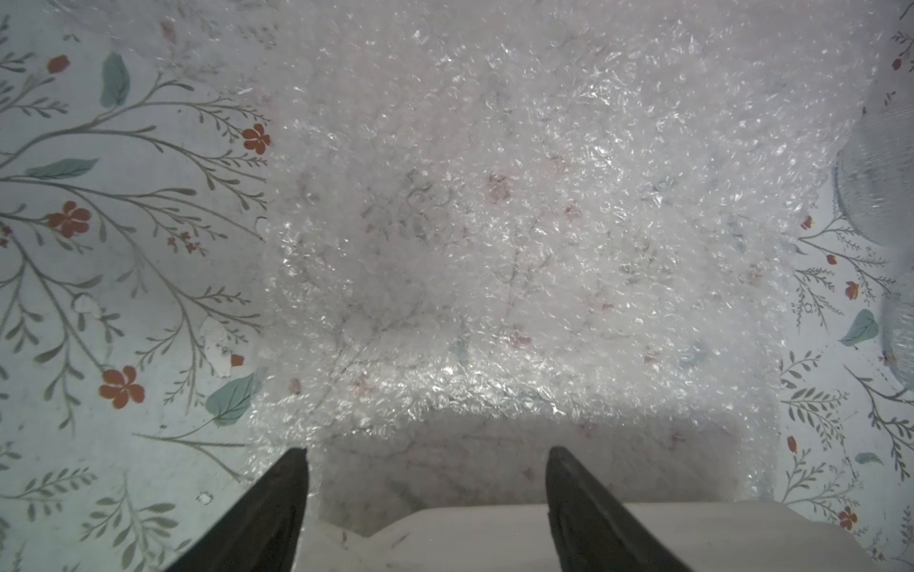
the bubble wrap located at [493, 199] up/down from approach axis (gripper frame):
4.8 cm up
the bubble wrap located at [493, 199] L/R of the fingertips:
right
